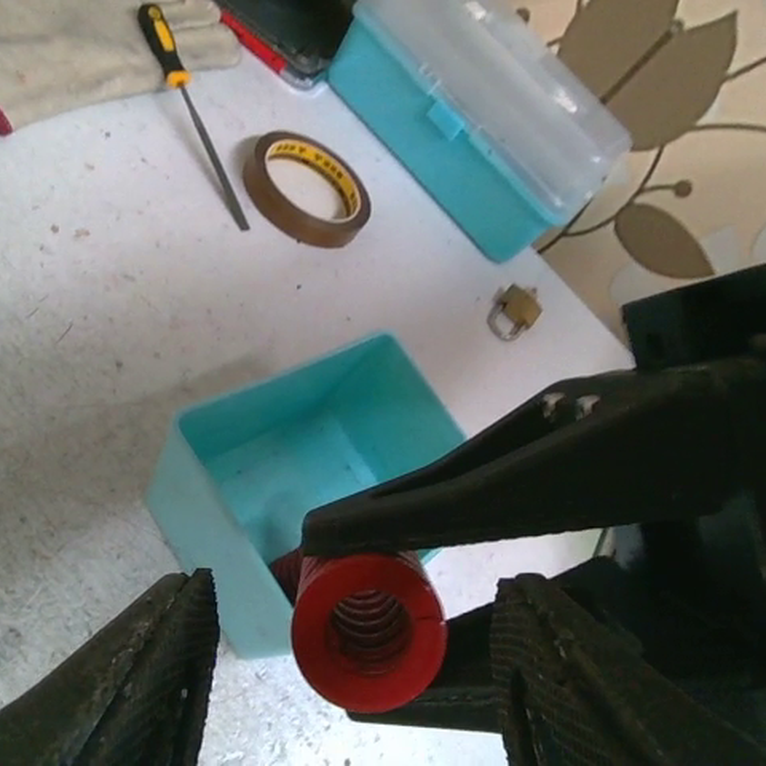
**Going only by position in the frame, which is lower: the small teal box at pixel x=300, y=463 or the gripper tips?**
In the frame, the gripper tips appear lower than the small teal box at pixel x=300, y=463.

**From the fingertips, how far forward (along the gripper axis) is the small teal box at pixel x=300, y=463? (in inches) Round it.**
9 inches.

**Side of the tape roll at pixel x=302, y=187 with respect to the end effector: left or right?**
Left.

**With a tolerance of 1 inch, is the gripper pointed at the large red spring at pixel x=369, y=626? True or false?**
True.

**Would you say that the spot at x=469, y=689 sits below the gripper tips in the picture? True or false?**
True.

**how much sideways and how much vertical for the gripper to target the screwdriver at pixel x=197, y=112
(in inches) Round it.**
Left 5 inches and up 2 inches.

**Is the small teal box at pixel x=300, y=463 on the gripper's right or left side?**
Left.

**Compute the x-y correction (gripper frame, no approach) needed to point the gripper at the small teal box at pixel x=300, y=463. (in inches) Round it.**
Left 1 inch and down 5 inches.

